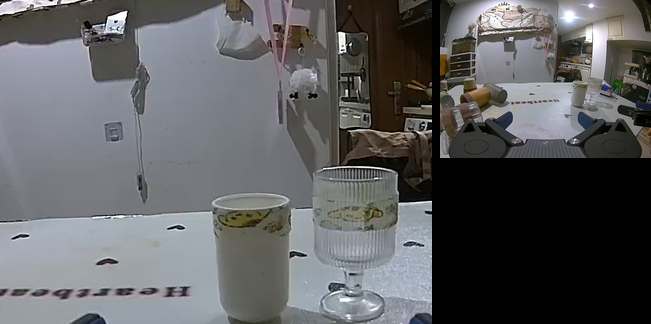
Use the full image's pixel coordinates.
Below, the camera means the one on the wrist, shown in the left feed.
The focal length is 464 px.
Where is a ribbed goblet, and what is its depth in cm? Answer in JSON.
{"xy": [354, 238], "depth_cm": 35.6}
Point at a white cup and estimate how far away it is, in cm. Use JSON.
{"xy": [252, 260], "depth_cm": 36.0}
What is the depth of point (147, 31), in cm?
127.4
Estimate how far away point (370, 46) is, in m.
3.386
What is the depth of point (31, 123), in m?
1.295
